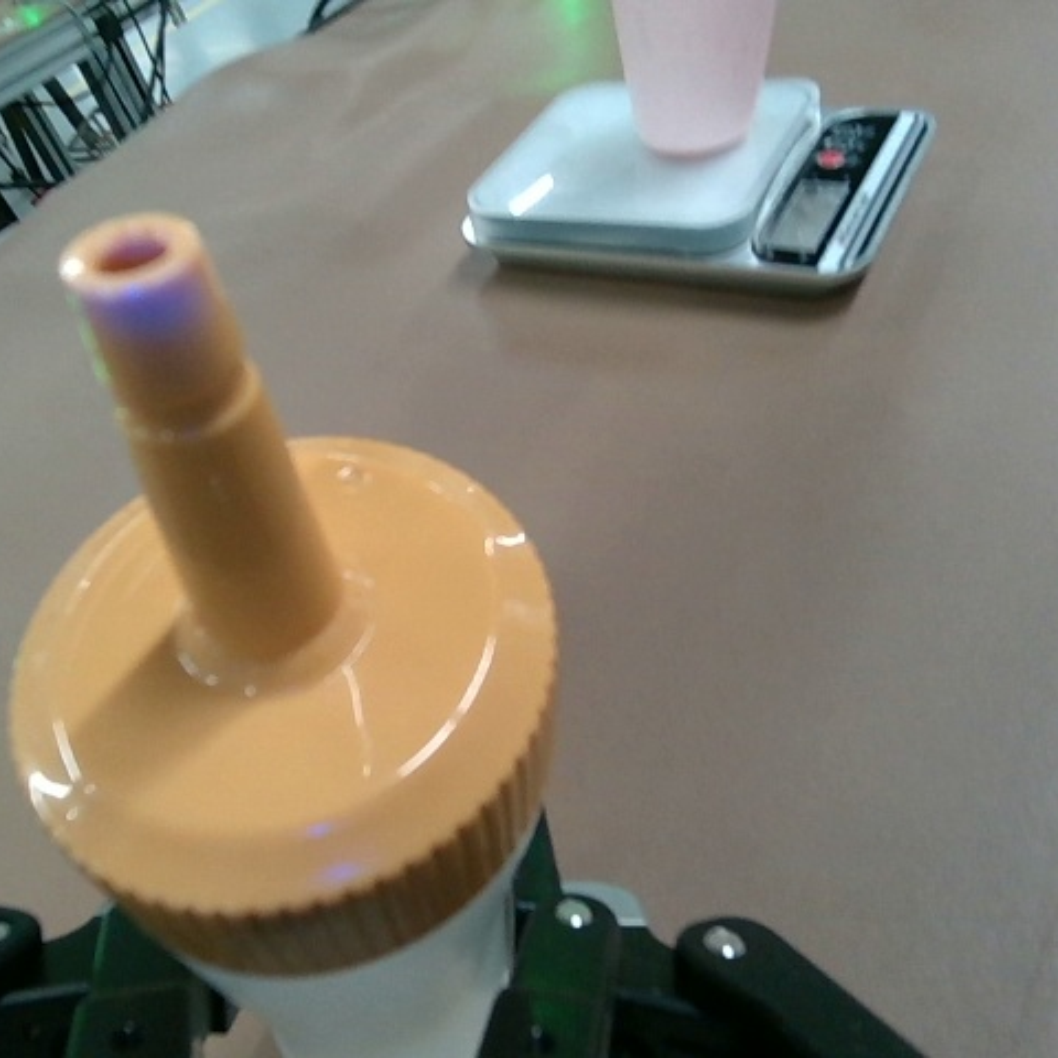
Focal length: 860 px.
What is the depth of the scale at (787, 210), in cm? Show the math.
Actual span ≈ 19.6 cm
Edges: (503, 156), (903, 196)
Span in pixels = √((903 − 503)² + (196 − 156)²) = 402 px
Depth = focal length × actual span ÷ span in pixels = 860 × 19.6 ÷ 402 = 41.9 cm
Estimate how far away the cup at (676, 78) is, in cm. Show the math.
Actual span ≈ 6.3 cm
Edges: (624, 78), (763, 78)
Span in pixels = 763 − 624 = 139 px
Depth = focal length × actual span ÷ span in pixels = 860 × 6.3 ÷ 139 = 39.0 cm
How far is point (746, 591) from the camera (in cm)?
28.3
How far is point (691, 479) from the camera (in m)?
0.322
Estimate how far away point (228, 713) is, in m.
0.083
